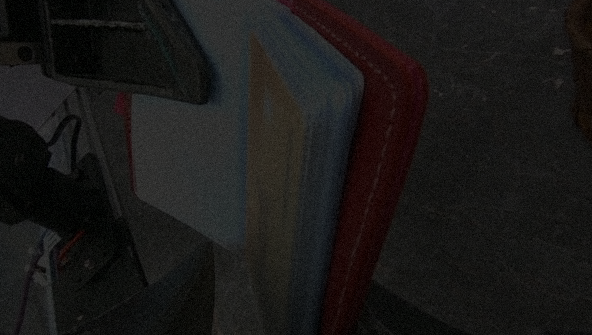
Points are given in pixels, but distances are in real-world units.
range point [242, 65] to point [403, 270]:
0.188 m
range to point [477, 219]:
0.271 m
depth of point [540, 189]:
0.261 m
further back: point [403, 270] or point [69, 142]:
point [69, 142]
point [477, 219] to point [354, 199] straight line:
0.218 m
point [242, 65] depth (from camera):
0.139 m
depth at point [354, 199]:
0.078 m
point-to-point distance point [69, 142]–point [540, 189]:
0.593 m
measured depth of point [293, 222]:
0.088 m
